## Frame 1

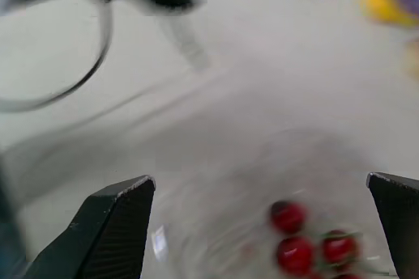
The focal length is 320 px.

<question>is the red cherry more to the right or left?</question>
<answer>Right.</answer>
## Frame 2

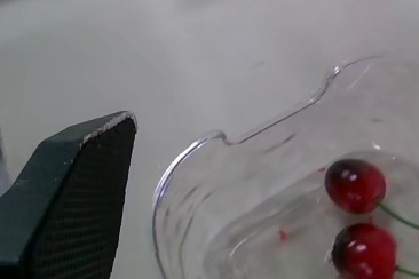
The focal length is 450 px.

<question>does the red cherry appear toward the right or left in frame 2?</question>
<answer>Right.</answer>
